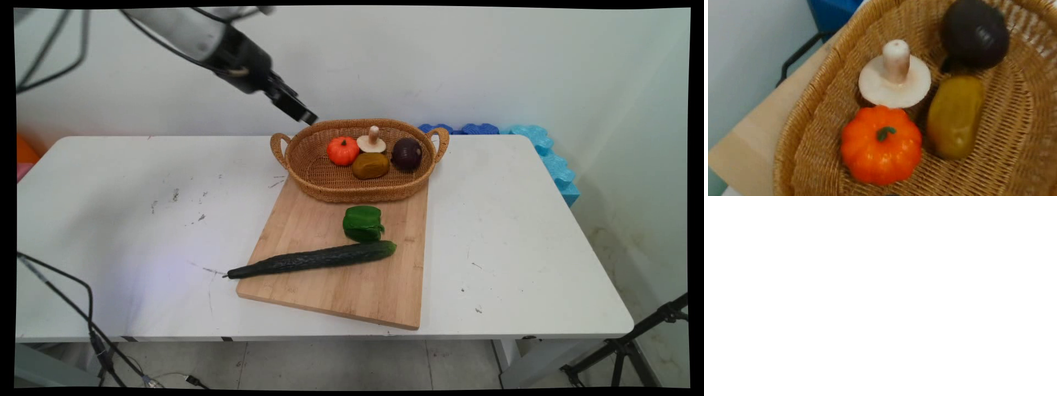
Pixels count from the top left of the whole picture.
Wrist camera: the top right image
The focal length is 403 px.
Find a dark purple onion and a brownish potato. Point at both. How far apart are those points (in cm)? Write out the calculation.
Dark purple onion: at (975, 32), depth ≈ 42.2 cm
Brownish potato: at (955, 117), depth ≈ 40.9 cm
Difference in the image plane ≈ 9.1 cm
Depth difference = 42.2 − 40.9 = 1.3 cm
Distance = √(difference in the image plane² + depth difference²) = √(9.1² + 1.3²) = 9.2 cm
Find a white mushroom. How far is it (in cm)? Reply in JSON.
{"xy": [894, 75], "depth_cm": 42.2}
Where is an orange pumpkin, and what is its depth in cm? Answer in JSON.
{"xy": [880, 146], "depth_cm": 39.3}
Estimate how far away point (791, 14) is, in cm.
66.7
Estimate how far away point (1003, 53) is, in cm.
44.4
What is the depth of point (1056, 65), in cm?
46.3
